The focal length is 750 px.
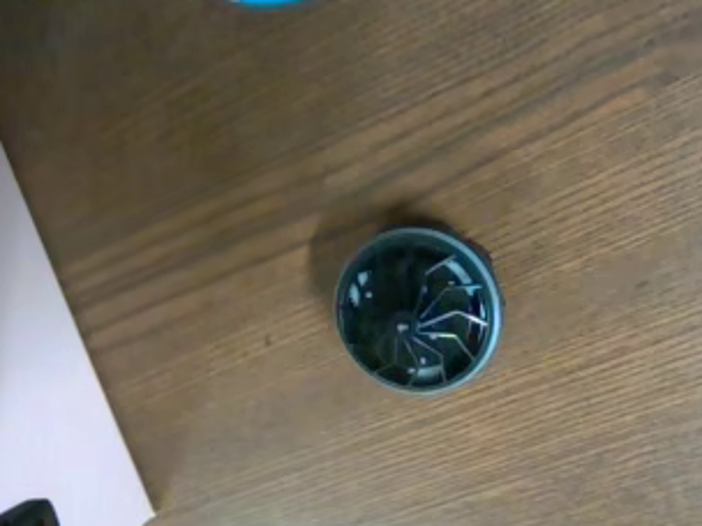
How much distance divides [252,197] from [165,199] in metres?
0.035

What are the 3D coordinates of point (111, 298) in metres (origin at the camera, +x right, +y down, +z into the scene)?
(-0.089, 0.014, 0.293)

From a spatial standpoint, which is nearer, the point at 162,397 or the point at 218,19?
the point at 218,19

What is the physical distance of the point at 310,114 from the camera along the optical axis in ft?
0.834

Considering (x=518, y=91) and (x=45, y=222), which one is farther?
(x=45, y=222)

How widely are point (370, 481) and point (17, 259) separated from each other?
0.497 ft

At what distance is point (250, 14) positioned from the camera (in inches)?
10.04

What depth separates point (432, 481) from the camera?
0.264 meters

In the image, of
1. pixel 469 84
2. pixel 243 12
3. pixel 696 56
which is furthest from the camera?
pixel 243 12

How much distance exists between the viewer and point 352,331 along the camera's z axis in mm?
238

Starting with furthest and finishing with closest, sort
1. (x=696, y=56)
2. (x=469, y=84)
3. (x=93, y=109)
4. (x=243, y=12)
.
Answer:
(x=93, y=109) > (x=243, y=12) > (x=469, y=84) > (x=696, y=56)

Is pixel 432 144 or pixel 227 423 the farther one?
pixel 227 423

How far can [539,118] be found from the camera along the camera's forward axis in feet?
0.756

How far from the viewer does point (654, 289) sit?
0.228 metres

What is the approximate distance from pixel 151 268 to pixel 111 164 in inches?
1.58

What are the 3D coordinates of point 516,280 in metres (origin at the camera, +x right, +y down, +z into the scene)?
(0.054, 0.006, 0.242)

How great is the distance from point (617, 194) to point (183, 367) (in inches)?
6.65

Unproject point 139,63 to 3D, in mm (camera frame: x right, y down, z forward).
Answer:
(-73, -70, 271)

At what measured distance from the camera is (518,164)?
0.235m

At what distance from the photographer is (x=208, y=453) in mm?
292

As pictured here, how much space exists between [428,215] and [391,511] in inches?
4.30

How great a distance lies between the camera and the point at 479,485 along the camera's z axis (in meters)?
0.259

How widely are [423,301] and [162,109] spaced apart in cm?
11.8
